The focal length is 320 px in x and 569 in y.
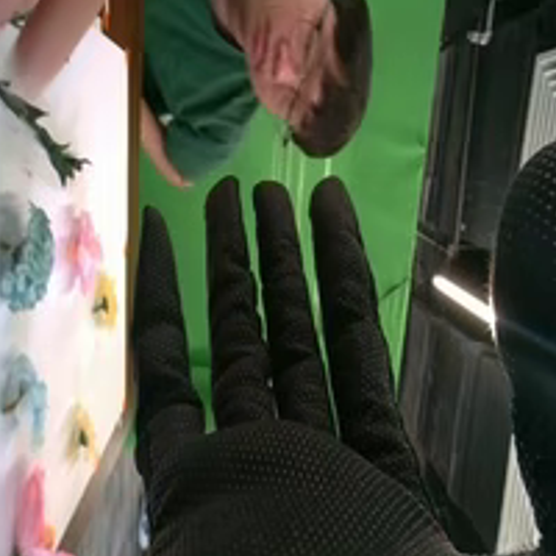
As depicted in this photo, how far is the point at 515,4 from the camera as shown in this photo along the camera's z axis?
2.107 meters

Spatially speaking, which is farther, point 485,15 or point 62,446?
point 485,15

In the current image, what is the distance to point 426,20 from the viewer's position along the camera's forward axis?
140.5cm

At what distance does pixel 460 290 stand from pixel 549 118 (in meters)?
0.788

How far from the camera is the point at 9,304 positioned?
217mm

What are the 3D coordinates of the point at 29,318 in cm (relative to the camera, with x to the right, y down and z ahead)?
(-20.6, 1.9, 25.5)

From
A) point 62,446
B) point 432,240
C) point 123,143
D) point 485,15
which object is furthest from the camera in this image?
point 432,240

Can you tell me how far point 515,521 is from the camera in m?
1.720

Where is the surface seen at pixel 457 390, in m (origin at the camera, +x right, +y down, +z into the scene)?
(1.335, 0.472, 2.340)

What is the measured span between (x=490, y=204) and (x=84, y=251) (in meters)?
2.572

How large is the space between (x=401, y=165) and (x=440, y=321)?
139.9cm

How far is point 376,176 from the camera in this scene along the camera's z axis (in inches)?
58.86

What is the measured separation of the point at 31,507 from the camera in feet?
0.835

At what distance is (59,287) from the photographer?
0.969 ft

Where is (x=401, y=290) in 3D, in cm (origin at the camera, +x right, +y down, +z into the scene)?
(61.5, 3.5, 156.5)

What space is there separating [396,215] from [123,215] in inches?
53.09

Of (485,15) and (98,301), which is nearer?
(98,301)

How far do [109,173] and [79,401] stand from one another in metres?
0.158

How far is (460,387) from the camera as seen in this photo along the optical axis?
2.314 meters

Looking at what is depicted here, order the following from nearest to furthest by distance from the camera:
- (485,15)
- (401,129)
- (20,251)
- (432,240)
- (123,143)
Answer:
1. (20,251)
2. (123,143)
3. (401,129)
4. (485,15)
5. (432,240)

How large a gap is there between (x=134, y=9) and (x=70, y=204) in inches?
8.81

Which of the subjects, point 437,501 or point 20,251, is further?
point 437,501

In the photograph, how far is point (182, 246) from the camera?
1.400 meters
